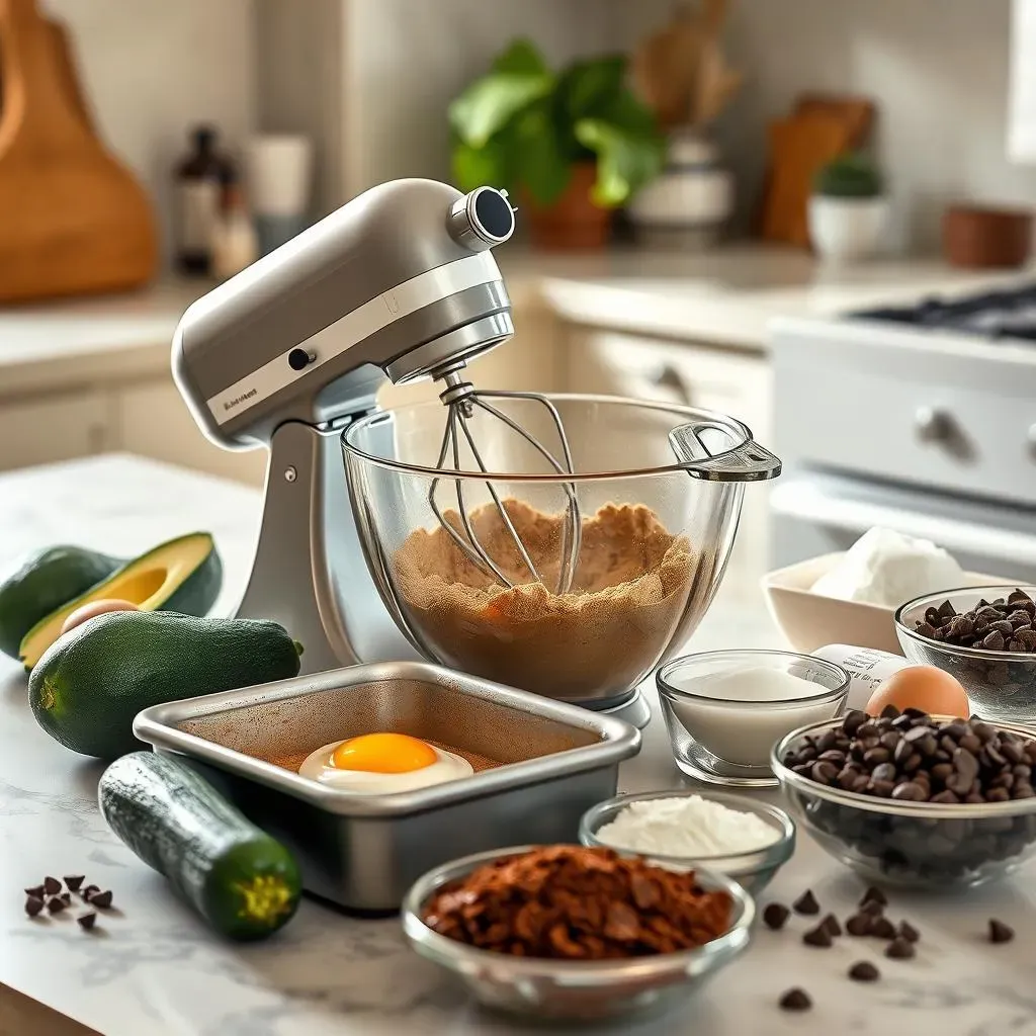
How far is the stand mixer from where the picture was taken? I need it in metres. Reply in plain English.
1.63 metres, roughly.
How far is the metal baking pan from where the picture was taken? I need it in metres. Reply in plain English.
1.32 metres, roughly.
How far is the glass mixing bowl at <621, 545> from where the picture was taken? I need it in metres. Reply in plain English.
1.58 metres, roughly.
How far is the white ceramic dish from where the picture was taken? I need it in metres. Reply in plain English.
1.66 metres, roughly.
